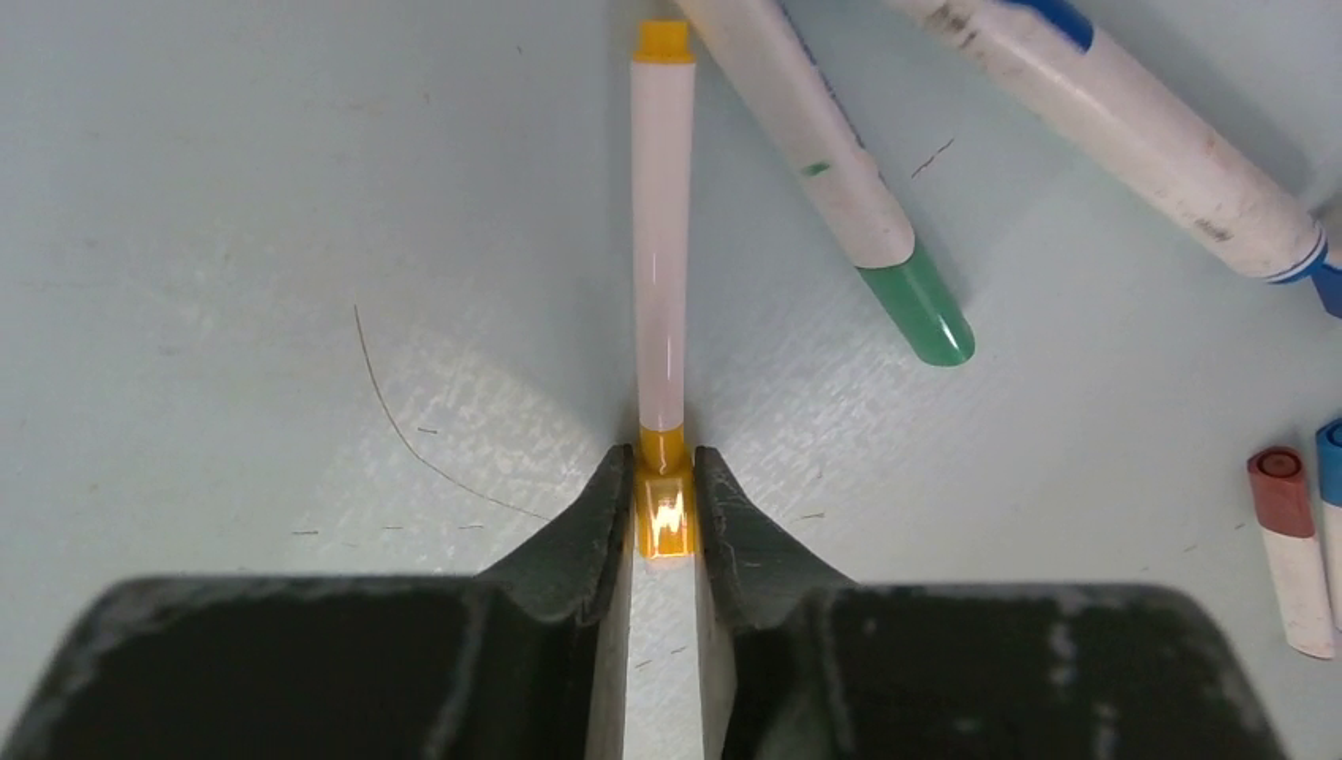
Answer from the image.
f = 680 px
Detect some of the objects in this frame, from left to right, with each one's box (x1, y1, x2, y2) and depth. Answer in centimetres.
- green and white marker: [677, 0, 975, 366]; 10.3 cm
- blue and white marker: [883, 0, 1328, 283]; 10.5 cm
- brown and white marker: [1247, 446, 1334, 659]; 18.8 cm

